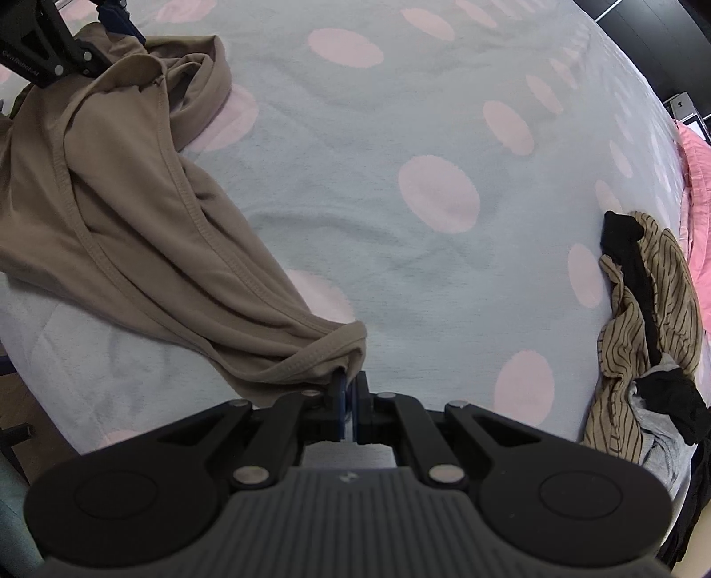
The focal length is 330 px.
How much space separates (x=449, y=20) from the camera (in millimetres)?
311

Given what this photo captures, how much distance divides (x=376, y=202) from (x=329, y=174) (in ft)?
0.127

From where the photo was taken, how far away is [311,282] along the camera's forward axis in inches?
8.15

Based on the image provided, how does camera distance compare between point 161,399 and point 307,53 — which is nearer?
point 161,399

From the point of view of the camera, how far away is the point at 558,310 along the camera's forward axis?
0.866ft

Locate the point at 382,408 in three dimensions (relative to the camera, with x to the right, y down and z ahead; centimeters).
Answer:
(1.0, 3.4, 9.9)

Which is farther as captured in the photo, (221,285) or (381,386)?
(381,386)

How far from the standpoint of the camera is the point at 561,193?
296 mm

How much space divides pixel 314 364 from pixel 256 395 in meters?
0.055

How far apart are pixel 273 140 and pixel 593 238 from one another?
13.63 inches

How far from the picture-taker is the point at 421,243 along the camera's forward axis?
23.4 cm

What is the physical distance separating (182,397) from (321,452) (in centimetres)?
9.2

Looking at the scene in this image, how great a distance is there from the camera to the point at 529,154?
292mm

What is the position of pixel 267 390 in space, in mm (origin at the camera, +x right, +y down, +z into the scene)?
(-42, 46, 163)

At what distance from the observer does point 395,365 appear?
0.704 feet

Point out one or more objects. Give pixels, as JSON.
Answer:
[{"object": "pink pillow", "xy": [698, 186]}]

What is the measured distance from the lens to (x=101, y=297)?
148mm

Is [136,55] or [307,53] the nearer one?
[136,55]
